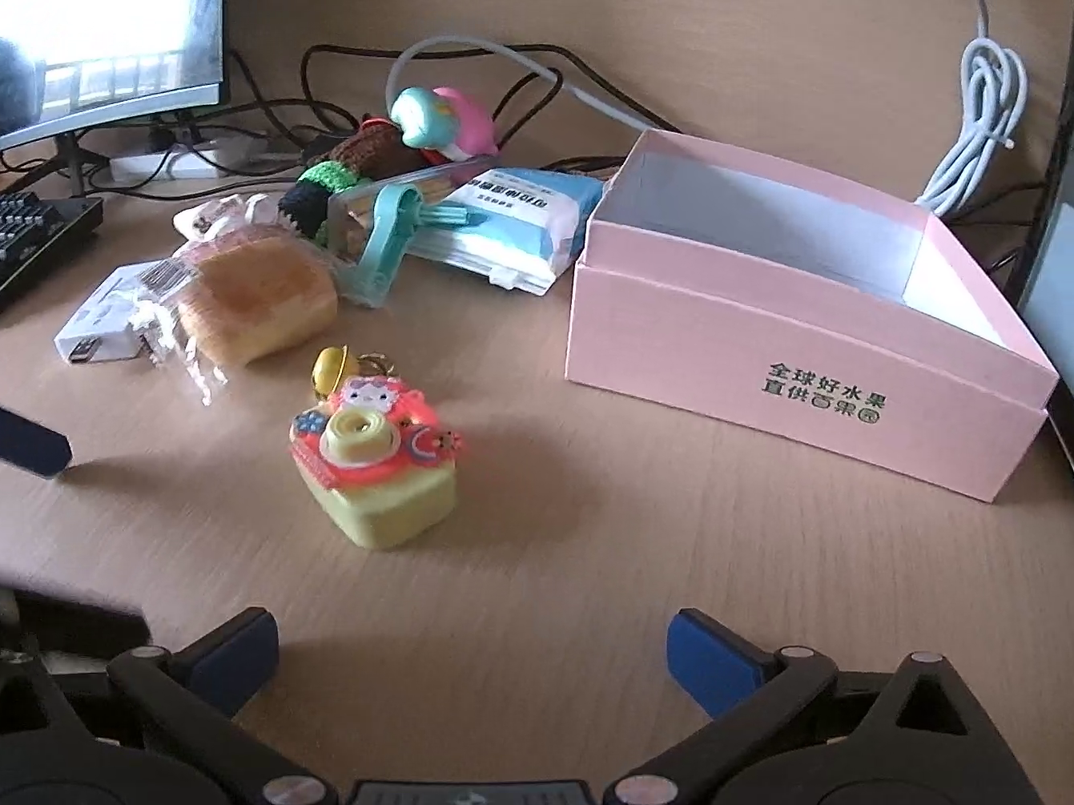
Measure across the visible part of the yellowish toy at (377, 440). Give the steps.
Actual span: about 4.8 cm
Opposite edges: (314, 495), (425, 400)
Span in the image = sqrt((425 - 314)^2 + (495 - 400)^2) = 146 px
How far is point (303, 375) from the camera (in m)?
0.258
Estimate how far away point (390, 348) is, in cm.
27.2
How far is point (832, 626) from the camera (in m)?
0.176
